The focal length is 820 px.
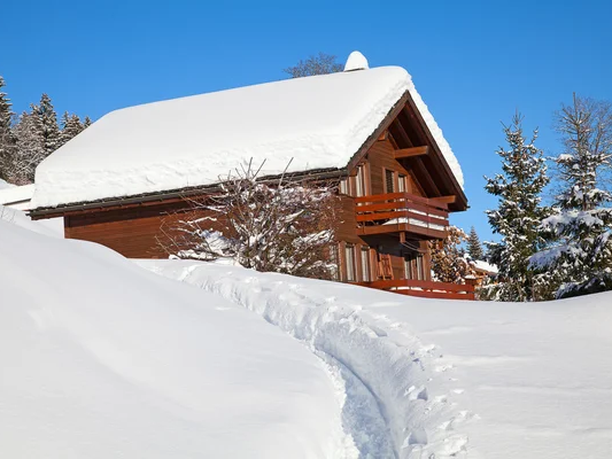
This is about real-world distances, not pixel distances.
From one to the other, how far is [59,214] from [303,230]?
8.48 m

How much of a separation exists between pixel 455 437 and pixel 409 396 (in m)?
1.46

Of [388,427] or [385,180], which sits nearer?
[388,427]

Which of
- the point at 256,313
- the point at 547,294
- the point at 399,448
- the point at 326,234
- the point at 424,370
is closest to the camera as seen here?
the point at 399,448

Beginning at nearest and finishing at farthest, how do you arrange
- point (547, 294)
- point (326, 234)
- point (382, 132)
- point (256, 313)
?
point (256, 313)
point (326, 234)
point (382, 132)
point (547, 294)

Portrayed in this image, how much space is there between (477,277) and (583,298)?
986 inches

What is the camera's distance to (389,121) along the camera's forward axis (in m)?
24.3

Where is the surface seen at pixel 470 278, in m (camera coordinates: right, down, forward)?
(7.11, 2.11, 35.49)

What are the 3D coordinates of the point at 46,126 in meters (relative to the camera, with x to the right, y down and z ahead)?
(-20.76, -8.22, 64.99)

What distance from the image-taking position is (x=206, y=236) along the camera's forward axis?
22.4 m

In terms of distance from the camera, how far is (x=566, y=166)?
79.5ft

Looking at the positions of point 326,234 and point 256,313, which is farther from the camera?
point 326,234

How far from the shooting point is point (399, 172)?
28.3 metres

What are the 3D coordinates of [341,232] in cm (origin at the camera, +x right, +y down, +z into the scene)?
(101, 8, 2308)

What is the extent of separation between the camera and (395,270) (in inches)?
1084

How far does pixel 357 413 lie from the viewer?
8.06 meters

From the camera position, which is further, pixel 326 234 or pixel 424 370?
pixel 326 234

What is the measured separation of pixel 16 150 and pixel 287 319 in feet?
182

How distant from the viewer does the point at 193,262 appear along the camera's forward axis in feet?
60.5

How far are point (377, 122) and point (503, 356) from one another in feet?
51.1

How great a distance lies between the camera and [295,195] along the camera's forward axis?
21233mm

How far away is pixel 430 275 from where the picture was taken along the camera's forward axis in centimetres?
3009

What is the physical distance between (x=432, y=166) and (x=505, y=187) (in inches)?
293
